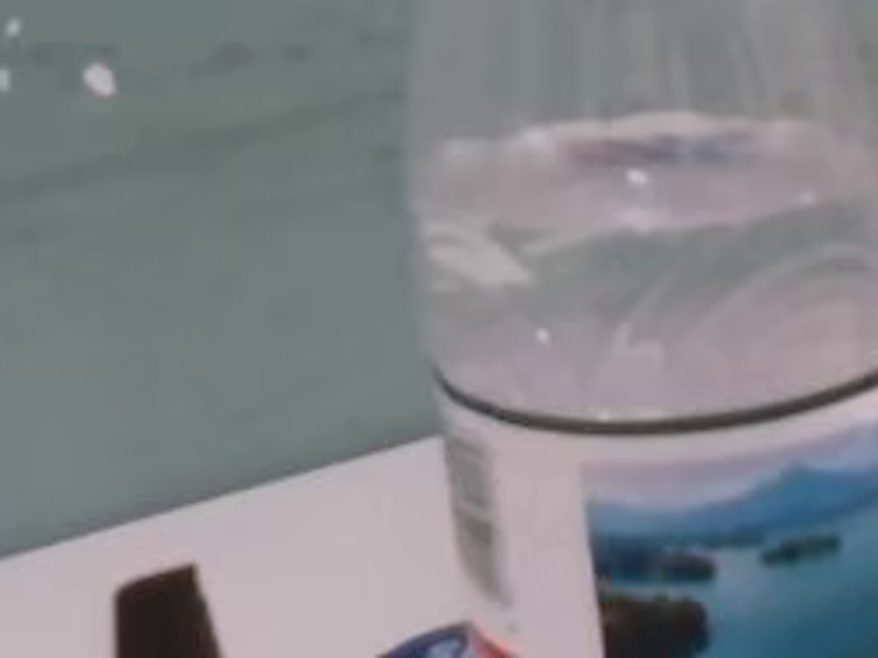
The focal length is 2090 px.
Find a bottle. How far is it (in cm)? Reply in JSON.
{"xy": [655, 257], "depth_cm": 26.1}
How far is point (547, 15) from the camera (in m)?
0.267
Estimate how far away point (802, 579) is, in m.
0.261
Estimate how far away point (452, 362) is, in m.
0.281
